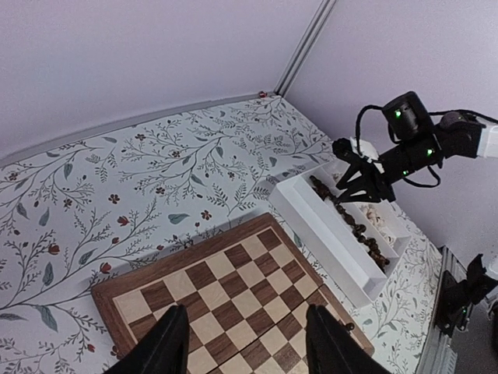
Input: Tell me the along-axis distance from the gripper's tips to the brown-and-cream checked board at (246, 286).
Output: 17.3 centimeters.
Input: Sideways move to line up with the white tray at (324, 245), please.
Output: 12.5 centimeters right.
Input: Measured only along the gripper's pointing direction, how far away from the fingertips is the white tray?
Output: 26.8 centimeters.
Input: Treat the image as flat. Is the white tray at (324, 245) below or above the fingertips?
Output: Above.
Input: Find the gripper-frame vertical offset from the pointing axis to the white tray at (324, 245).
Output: 18.1 centimeters down.
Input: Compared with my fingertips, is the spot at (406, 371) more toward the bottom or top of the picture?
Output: Bottom.
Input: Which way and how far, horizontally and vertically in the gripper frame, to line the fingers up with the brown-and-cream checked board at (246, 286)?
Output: 0.2 centimeters left / 17.1 centimeters down.
